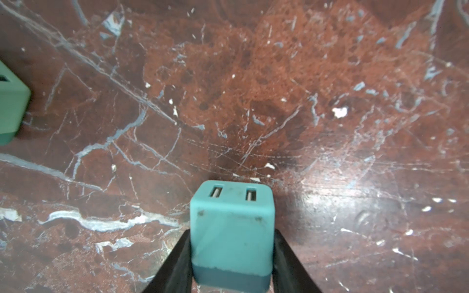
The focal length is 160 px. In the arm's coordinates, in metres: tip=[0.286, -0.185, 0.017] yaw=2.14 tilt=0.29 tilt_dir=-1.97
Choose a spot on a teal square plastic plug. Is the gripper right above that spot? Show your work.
Teal square plastic plug: pixel (232, 208)
Where the gripper would land: (232, 240)
Offset right in the picture ~ 0.002 m
Offset up in the picture ~ 0.029 m
Picture right, in the arm's axes = (cos(yaw), sin(yaw)) = (cos(2.14), sin(2.14)) = (-0.539, 0.842)
Picture up, in the arm's axes = (-sin(yaw), cos(yaw)) = (-0.842, -0.539)
Move = offset right * picture right + offset up * picture up = 0.002 * (-0.539, 0.842) + 0.029 * (-0.842, -0.539) = (-0.025, -0.014) m
Goal = tip + move = (0.286, -0.185) + (-0.025, -0.014) = (0.261, -0.199) m
Distance to move = sqrt((-0.025)**2 + (-0.014)**2) = 0.029 m
Lined up (within 0.02 m)? 0.029 >= 0.02, so no
